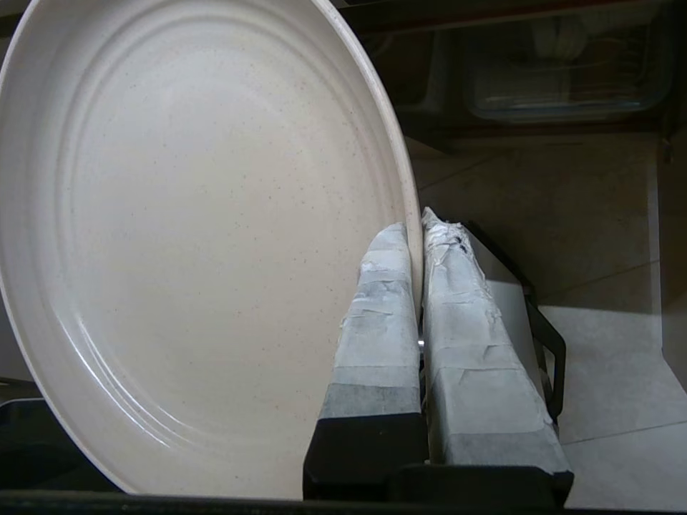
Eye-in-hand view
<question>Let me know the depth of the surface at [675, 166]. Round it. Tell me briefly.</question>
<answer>Looks like 0.64m.</answer>
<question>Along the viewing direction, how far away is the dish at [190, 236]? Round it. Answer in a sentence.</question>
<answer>I'd say 0.19m.</answer>
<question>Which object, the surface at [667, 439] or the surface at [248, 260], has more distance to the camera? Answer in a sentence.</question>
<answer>The surface at [667, 439] lies farther out.</answer>
